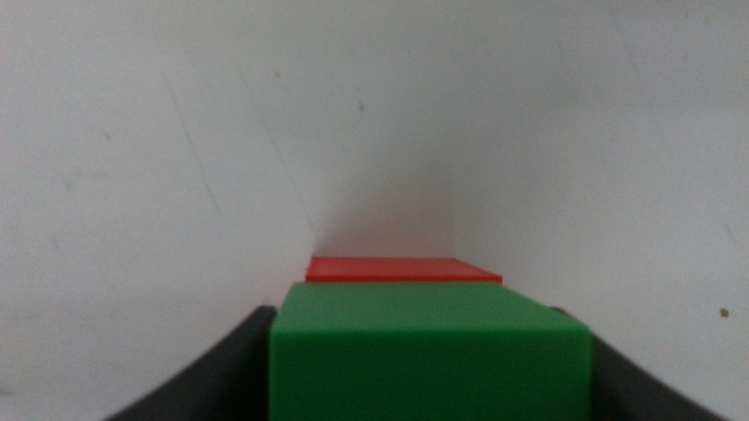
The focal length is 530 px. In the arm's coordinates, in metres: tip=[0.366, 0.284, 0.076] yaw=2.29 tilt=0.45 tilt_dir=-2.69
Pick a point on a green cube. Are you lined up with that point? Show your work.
Green cube: at (427, 350)
Where the gripper would land: (399, 355)
Gap right in the image ≈ -0.001 m
Gap up in the image ≈ 0.006 m
Image right, in the arm's axes = (cos(yaw), sin(yaw)) = (cos(2.29), sin(2.29)) = (-0.659, 0.752)
Image up, in the arm's axes = (-sin(yaw), cos(yaw)) = (-0.752, -0.659)
Move = gap right × image right + gap up × image up = -0.001 × (-0.659, 0.752) + 0.006 × (-0.752, -0.659) = (-0.004, -0.005) m
Goal = tip + move = (0.366, 0.284) + (-0.004, -0.005) = (0.362, 0.279) m
Length of the move = √((-0.004)² + (-0.005)²) = 0.006 m
Lined up (within 0.02 m)? 0.006 < 0.02, so yes
